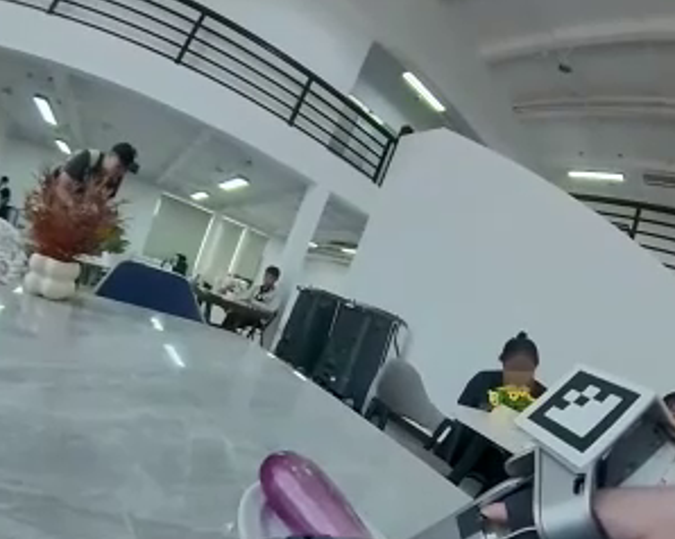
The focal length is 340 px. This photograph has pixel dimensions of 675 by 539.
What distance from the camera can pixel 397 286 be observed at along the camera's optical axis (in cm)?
411.2

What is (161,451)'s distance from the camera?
252mm

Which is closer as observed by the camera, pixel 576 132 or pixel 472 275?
pixel 472 275

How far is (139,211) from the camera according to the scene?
6.816 m

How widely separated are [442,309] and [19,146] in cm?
769.2

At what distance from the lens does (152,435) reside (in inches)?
10.66

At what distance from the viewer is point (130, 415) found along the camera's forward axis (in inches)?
11.42

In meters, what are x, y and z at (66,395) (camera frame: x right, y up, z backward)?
(-0.276, -0.112, -0.271)

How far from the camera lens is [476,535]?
0.517 ft

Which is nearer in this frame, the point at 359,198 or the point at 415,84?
the point at 359,198

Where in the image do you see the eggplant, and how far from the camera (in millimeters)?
[302, 499], 200 millimeters

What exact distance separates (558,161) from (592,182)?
98.1 centimetres

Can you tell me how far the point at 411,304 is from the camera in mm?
3856

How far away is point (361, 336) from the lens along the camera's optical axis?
3.290 metres

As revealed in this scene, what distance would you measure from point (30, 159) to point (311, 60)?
541.0 cm

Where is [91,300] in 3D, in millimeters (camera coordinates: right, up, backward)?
(-591, -44, -719)

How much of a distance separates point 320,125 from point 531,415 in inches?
199.10

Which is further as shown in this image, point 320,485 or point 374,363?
point 374,363
